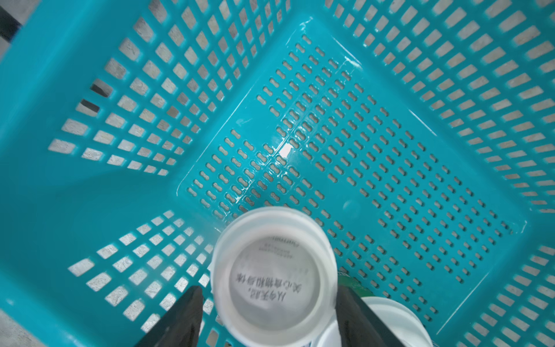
Measured against the claw, the basket at column 371, row 113 lies right.
To point straight at the basket at column 371, row 113, the robot's hand shifts in its camera picture up.
Looking through the camera, the basket at column 371, row 113 is about 18.0 cm away.
